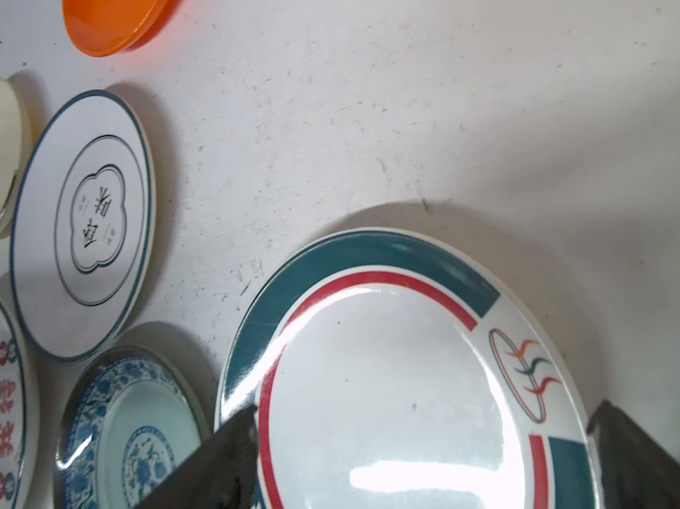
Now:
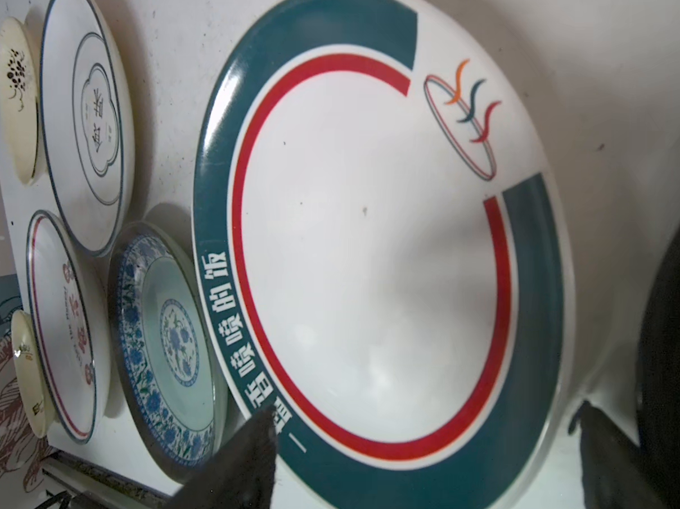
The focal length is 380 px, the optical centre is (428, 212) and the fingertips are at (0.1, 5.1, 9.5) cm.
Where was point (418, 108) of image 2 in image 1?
[480, 345]
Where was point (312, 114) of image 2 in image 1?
[375, 311]
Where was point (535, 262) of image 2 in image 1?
[575, 502]
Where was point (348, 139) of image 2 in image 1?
[407, 340]
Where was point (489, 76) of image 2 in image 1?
[555, 363]
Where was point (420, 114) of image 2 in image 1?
[482, 350]
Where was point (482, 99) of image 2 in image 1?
[543, 370]
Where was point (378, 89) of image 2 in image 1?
[444, 315]
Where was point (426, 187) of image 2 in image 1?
[478, 405]
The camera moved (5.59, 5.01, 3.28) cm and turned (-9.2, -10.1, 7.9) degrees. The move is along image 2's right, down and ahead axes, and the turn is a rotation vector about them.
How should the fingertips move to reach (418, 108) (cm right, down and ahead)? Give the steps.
Match in image 1: (480, 345)
Lens distortion: small, but non-square pixels can throw off triangulation
Estimated depth ≈ 11.8 cm
Right of the camera ≈ -0.3 cm
Down from the camera ≈ -3.0 cm
From the fingertips = (right, down, depth) − fingertips = (-0.3, -3.0, 11.8) − (0.1, 5.1, 9.5) = (-0.4, -8.1, 2.3) cm
Is that point where the fingertips would close? no
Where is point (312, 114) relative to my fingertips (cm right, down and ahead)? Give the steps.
Match in image 1: (375, 311)
Lens distortion: small
With the camera's turn undone = (375, 311) rotated by (9.2, 10.1, -7.9) degrees = (452, 249)
Shift in x = 452 − 312 = 140 px
Pixels from centre = 452 − 428 = 24 px
Depth = (focal length × move right − pixels from centre × move ahead) / shift = (380 × 5.59 − 24 × 3.28) / 140 = (2124.2 − 78.72) / 140 = 2045.48 / 140 = 14.6 cm
Right of the camera ≈ -4.5 cm
Down from the camera ≈ -3.5 cm
From the fingertips = (right, down, depth) − fingertips = (-4.5, -3.5, 14.6) − (0.1, 5.1, 9.5) = (-4.6, -8.6, 5.1) cm
Is that point where the fingertips would close? no
